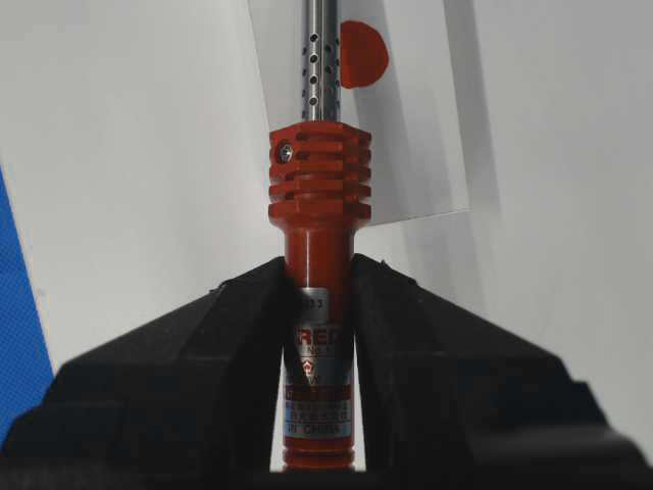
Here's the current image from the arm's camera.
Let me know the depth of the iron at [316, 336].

0.146 meters

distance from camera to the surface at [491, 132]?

0.208 meters

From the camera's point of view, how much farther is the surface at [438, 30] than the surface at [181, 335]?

0.092 meters

